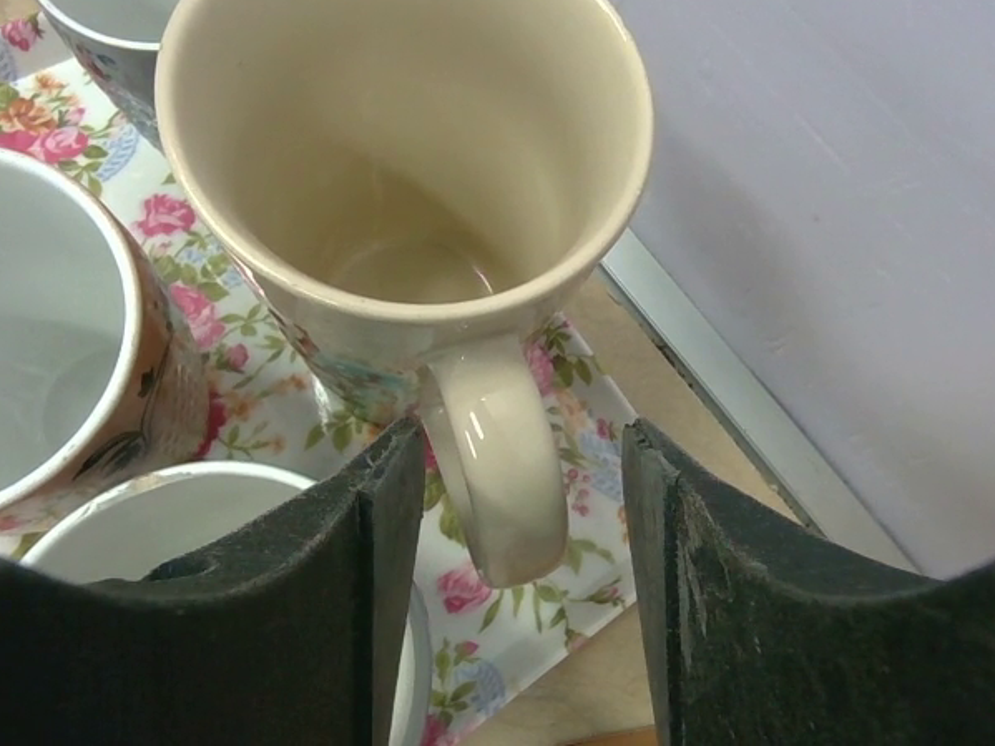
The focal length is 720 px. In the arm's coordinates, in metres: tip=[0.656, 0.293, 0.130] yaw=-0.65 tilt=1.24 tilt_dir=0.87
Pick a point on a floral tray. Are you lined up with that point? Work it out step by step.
Floral tray: at (0, 90)
Spot straight below the gripper: (522, 432)
Error right in the image: about -0.185 m
Error up in the image: about 0.149 m
Image right, in the arm's axes = (cos(yaw), sin(yaw)) = (cos(-0.65), sin(-0.65)) = (0.796, -0.605)
Image up, in the arm's axes = (-sin(yaw), cos(yaw)) = (0.605, 0.796)
Move = error right * image right + error up * image up = -0.185 * (0.796, -0.605) + 0.149 * (0.605, 0.796) = (-0.057, 0.231) m
Goal = tip + move = (0.656, 0.293) + (-0.057, 0.231) = (0.599, 0.524) m
Length of the move = sqrt((-0.057)^2 + 0.231^2) = 0.238 m
Lined up (within 0.02 m)? 0.238 >= 0.02, so no
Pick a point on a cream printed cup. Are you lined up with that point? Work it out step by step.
Cream printed cup: at (406, 107)
Spot straight below the gripper: (522, 432)
Error right in the image: about -0.029 m
Error up in the image: about 0.082 m
Image right, in the arm's axes = (cos(yaw), sin(yaw)) = (cos(-0.65), sin(-0.65)) = (0.796, -0.605)
Image up, in the arm's axes = (-sin(yaw), cos(yaw)) = (0.605, 0.796)
Move = error right * image right + error up * image up = -0.029 * (0.796, -0.605) + 0.082 * (0.605, 0.796) = (0.027, 0.083) m
Goal = tip + move = (0.656, 0.293) + (0.027, 0.083) = (0.683, 0.376) m
Length of the move = sqrt(0.027^2 + 0.083^2) = 0.087 m
Lined up (within 0.02 m)? 0.087 >= 0.02, so no
